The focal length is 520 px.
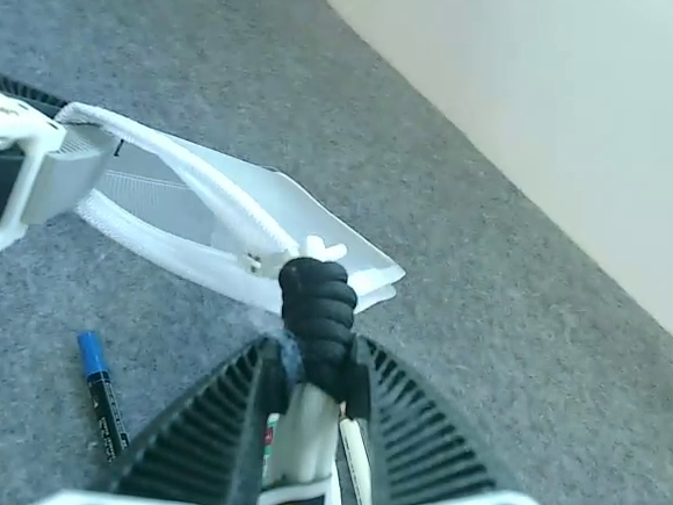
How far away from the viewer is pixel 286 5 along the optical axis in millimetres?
647

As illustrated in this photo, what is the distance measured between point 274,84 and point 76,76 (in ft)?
0.587

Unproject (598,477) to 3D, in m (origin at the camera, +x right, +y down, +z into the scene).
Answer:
(0.172, 0.148, 0.343)

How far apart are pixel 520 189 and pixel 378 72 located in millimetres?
219

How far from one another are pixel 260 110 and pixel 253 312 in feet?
0.760

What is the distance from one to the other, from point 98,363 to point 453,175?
0.376 m

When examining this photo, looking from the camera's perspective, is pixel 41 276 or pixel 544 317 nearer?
pixel 41 276

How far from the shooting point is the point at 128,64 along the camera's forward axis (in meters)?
0.467

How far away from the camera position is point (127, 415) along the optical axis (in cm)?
27.0

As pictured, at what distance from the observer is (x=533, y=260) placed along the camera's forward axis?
1.572ft

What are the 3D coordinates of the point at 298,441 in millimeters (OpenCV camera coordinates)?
(-9, 45, 125)

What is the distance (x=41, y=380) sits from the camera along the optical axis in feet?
0.875

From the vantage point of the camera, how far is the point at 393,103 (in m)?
0.585

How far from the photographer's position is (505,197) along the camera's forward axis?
53.5 centimetres

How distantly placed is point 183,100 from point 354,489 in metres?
0.346

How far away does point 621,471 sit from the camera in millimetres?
354

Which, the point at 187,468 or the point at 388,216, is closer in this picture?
the point at 187,468

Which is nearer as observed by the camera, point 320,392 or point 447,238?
point 320,392

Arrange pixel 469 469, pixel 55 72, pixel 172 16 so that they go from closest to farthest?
pixel 469 469 < pixel 55 72 < pixel 172 16

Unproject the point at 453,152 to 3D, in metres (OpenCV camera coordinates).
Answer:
(0.126, -0.108, 0.559)

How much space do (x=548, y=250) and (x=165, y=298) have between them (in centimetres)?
35.7

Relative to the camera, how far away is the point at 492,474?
8.4 cm

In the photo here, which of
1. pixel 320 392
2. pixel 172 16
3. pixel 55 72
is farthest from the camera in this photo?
pixel 172 16
